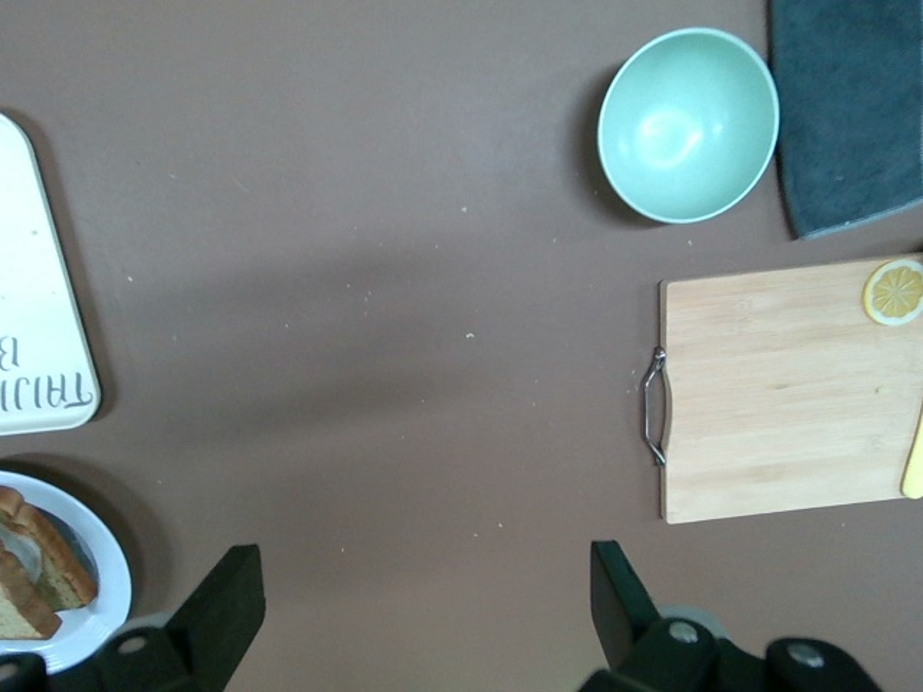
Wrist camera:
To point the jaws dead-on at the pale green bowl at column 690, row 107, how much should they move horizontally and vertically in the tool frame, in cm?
Move 18.9 cm to the right and 21.5 cm up.
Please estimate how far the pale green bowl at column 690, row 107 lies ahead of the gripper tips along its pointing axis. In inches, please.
11.5 in ahead.
